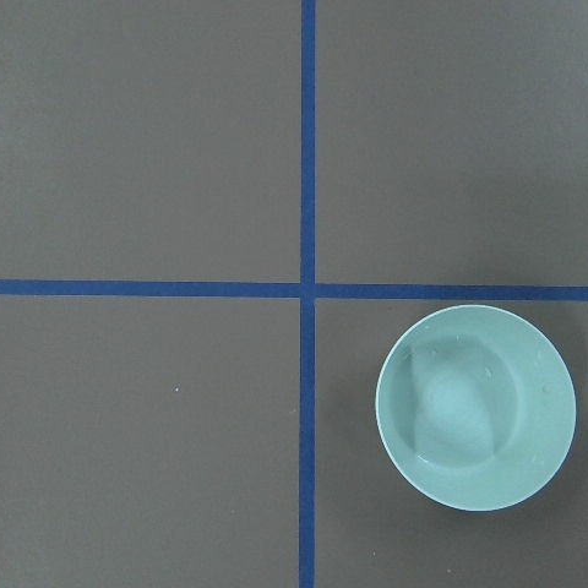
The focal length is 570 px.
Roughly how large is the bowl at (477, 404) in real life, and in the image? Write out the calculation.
Actual size ≈ 12.3 cm
Opposite edges: (475, 305), (475, 510)
Size in pixels = 510 − 305 = 205 px
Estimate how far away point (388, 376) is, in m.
0.376
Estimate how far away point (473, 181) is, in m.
0.398
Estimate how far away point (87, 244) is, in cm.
38.5
